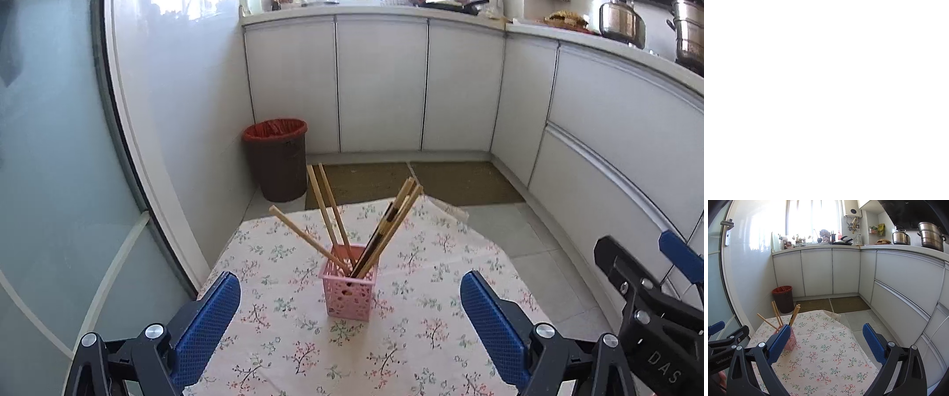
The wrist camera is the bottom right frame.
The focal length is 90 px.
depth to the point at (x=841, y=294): 139.3 cm.
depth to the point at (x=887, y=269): 66.8 cm.
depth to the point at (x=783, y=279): 117.9 cm.
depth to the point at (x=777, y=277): 114.6 cm.
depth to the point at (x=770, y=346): 6.7 cm.
